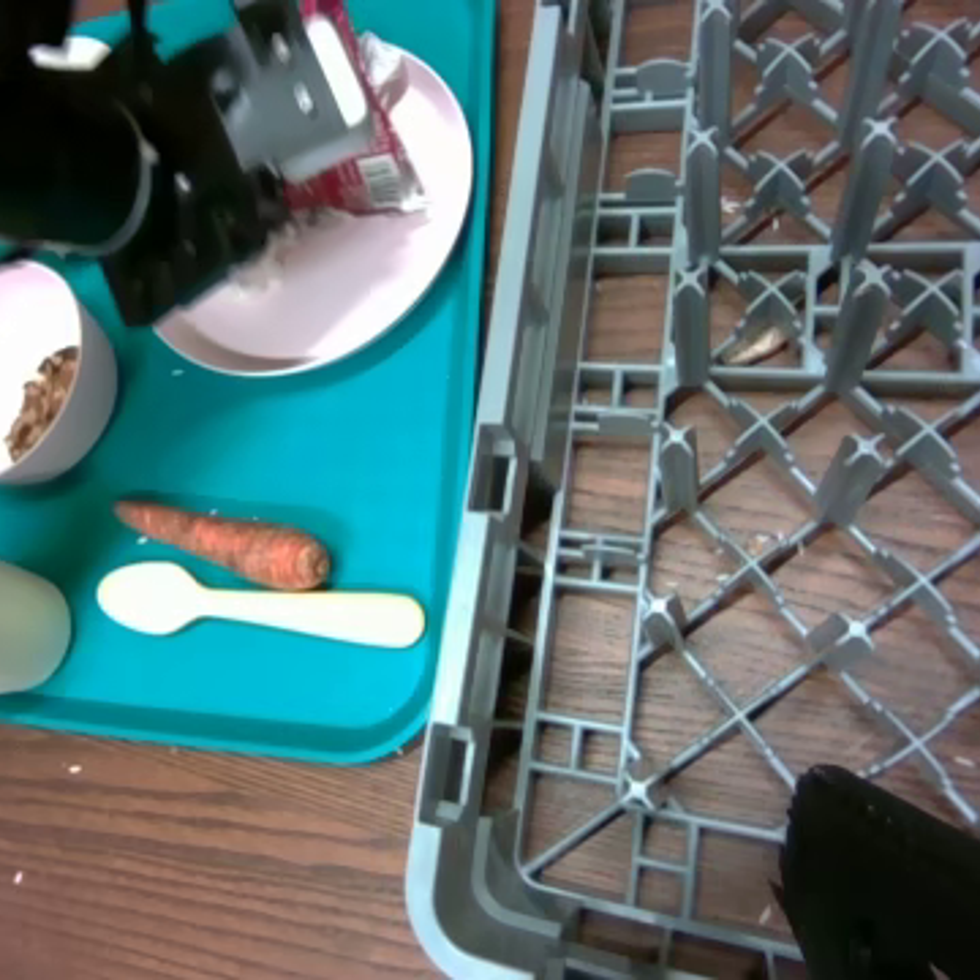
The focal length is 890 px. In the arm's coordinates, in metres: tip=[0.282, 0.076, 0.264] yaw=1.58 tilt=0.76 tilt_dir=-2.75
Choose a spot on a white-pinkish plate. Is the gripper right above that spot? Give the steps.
White-pinkish plate: pixel (270, 328)
Going straight down, the gripper lands at: (599, 751)
Gap right in the picture ≈ -0.148 m
Gap up in the picture ≈ 0.199 m
Picture right, in the arm's axes = (cos(yaw), sin(yaw)) = (cos(1.58), sin(1.58)) = (-0.009, 1.000)
Picture up, in the arm's axes = (-sin(yaw), cos(yaw)) = (-1.000, -0.009)
Move = gap right × picture right + gap up × picture up = -0.148 × (-0.009, 1.000) + 0.199 × (-1.000, -0.009) = (-0.198, -0.150) m
Goal = tip + move = (0.282, 0.076) + (-0.198, -0.150) = (0.084, -0.074) m
Length of the move = √((-0.198)² + (-0.150)²) = 0.248 m
Lined up (within 0.02 m)? 0.248 ≥ 0.02, so no
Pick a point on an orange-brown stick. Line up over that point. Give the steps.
Orange-brown stick: pixel (270, 553)
Going straight down, the gripper lands at: (599, 751)
Gap right in the picture ≈ -0.133 m
Gap up in the picture ≈ 0.080 m
Picture right, in the arm's axes = (cos(yaw), sin(yaw)) = (cos(1.58), sin(1.58)) = (-0.009, 1.000)
Picture up, in the arm's axes = (-sin(yaw), cos(yaw)) = (-1.000, -0.009)
Move = gap right × picture right + gap up × picture up = -0.133 × (-0.009, 1.000) + 0.080 × (-1.000, -0.009) = (-0.079, -0.134) m
Goal = tip + move = (0.282, 0.076) + (-0.079, -0.134) = (0.203, -0.058) m
Length of the move = √((-0.079)² + (-0.134)²) = 0.156 m
Lined up already (within 0.02 m)? 0.156 ≥ 0.02, so no
